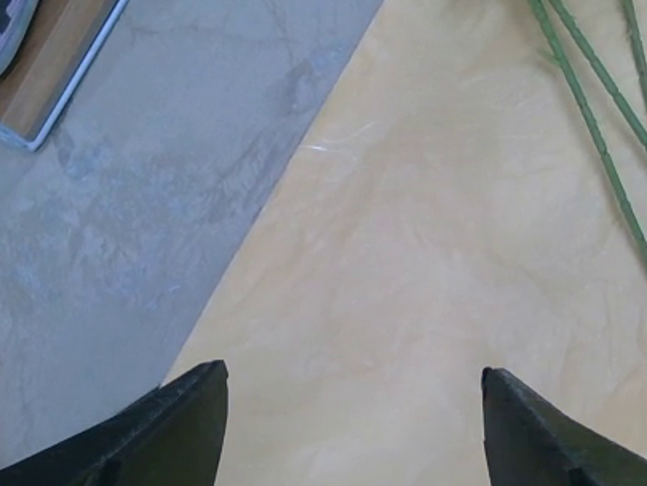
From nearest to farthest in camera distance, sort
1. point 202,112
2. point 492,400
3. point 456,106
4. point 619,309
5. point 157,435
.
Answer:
point 157,435 < point 492,400 < point 619,309 < point 456,106 < point 202,112

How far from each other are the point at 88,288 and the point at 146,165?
0.082 meters

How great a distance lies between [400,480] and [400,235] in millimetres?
135

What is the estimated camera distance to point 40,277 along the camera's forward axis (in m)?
0.397

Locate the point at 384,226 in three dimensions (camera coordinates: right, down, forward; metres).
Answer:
(0.034, -0.009, 0.345)

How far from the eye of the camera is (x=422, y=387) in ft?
1.101

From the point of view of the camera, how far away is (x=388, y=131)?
1.142 ft

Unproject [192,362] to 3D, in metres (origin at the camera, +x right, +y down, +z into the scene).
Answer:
(-0.075, 0.070, 0.368)

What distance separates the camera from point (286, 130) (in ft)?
1.195

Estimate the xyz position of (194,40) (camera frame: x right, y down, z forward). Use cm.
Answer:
(-7.5, -11.9, 38.1)

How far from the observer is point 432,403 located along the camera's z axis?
1.096 feet

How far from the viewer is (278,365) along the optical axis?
1.166 feet

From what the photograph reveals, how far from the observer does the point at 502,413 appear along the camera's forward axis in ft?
0.389

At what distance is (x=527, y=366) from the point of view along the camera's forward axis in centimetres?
32.3

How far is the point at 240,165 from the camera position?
370 millimetres

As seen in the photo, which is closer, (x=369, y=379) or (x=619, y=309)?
(x=619, y=309)

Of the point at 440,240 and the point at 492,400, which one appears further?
the point at 440,240

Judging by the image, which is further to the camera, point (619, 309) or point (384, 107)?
point (384, 107)

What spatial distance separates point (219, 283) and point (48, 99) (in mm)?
151

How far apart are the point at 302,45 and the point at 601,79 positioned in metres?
0.166

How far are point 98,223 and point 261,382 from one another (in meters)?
0.139

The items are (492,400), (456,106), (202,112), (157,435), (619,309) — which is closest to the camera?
(157,435)

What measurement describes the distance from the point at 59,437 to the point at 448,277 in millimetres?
254
